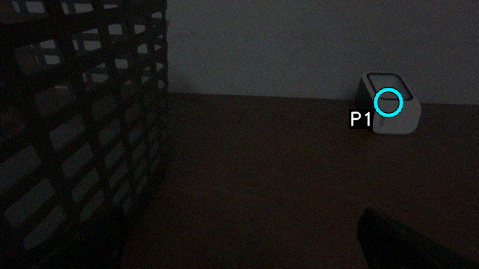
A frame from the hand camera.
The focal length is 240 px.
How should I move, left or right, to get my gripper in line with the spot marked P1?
right

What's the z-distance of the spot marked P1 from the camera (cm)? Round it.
44

